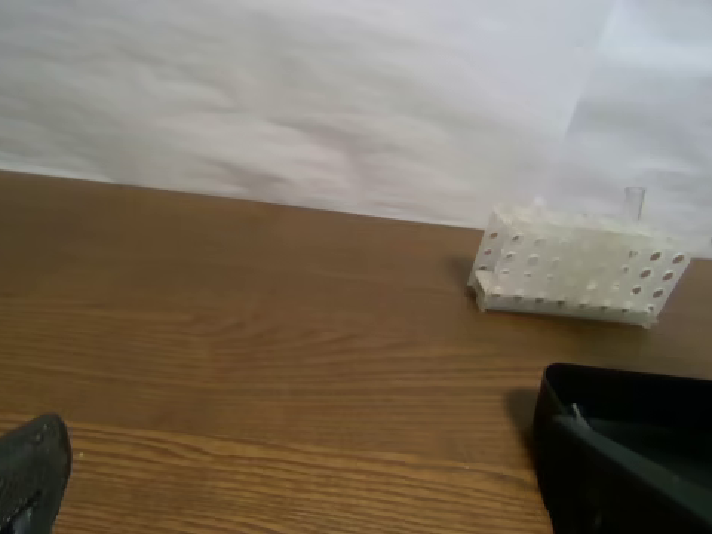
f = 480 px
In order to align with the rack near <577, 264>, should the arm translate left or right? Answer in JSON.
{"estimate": "right"}
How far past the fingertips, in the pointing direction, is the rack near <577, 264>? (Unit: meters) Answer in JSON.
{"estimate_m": 0.351}
